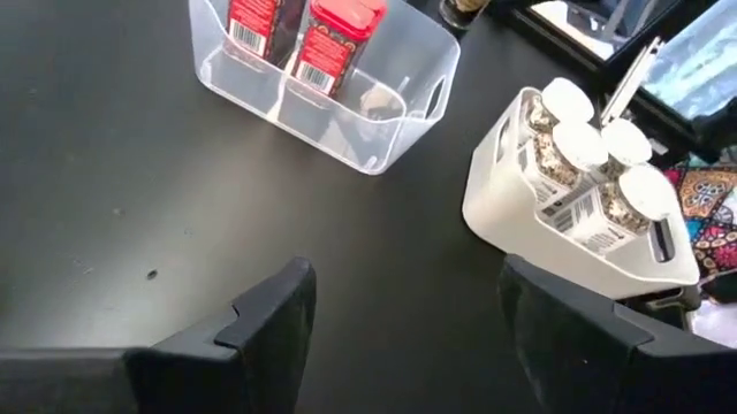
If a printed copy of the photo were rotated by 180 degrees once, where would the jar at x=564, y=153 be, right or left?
Left.
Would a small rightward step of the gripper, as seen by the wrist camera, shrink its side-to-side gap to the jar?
Yes.
